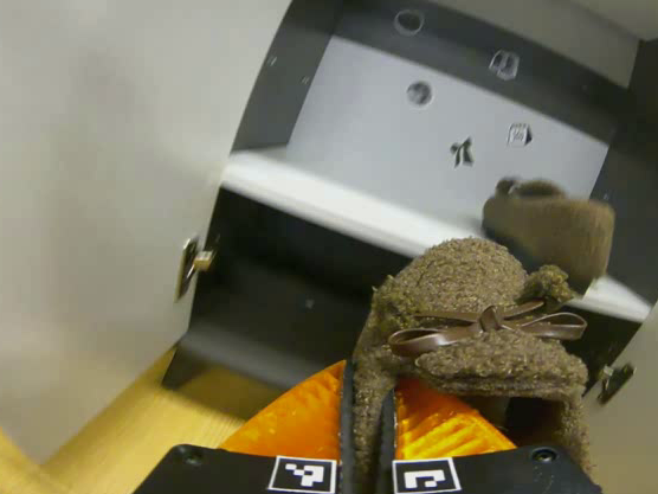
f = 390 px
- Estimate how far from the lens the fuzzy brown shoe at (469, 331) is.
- Maybe 11.3 centimetres.
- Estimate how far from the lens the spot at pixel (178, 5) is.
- Maybe 14.1 centimetres.
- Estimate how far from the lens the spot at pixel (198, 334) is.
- Maybe 35.9 centimetres.
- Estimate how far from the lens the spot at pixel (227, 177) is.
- Maybe 31.6 centimetres.
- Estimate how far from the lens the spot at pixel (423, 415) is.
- Maybe 10.2 centimetres.
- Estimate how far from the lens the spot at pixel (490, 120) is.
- Maybe 48.4 centimetres.
